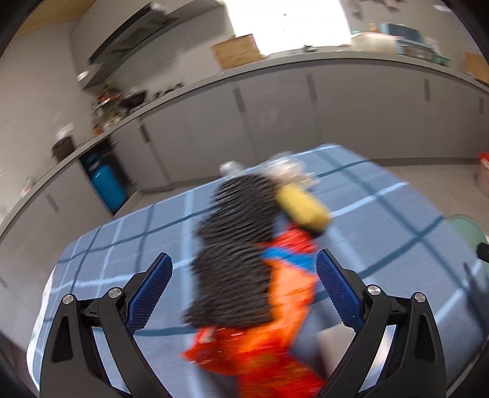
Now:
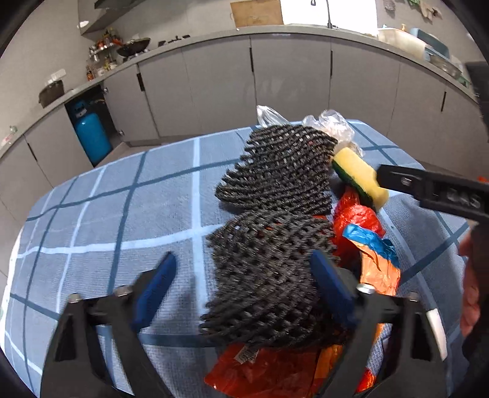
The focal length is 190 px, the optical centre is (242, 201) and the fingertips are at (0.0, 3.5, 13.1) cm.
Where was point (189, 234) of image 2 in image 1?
[180, 263]
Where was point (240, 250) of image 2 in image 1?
[206, 271]
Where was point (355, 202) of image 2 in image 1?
[295, 227]
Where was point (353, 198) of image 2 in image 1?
[294, 224]
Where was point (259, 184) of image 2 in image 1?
[224, 224]
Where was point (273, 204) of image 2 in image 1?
[233, 238]
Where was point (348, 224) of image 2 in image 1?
[272, 246]
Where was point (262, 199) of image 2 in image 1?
[227, 235]
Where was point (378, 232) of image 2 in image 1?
[303, 249]
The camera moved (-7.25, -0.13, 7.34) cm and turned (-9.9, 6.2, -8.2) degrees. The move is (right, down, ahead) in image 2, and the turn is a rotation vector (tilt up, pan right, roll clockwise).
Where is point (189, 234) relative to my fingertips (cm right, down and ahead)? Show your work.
In image 1: (180, 263)
Lens distortion: too large to triangulate
Depth by eye ≈ 18.9 cm
Right of the camera ≈ -5.5 cm
Down from the camera ≈ 3.4 cm
From the fingertips = (right, down, depth) − fingertips = (-5.5, 3.4, 18.9) − (0.0, 3.5, 13.1) = (-5.5, -0.1, 5.8) cm
Would closing now pinch that exact spot? no
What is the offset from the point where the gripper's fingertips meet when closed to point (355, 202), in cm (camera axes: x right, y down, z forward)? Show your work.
In image 1: (295, 227)
Lens distortion: too large to triangulate
Depth by eye ≈ 15.5 cm
Right of the camera ≈ 10.6 cm
Down from the camera ≈ 0.1 cm
From the fingertips = (right, down, depth) − fingertips = (10.6, 0.1, 15.5) − (0.0, 3.5, 13.1) = (10.6, -3.4, 2.4) cm
Would closing now pinch that exact spot? no
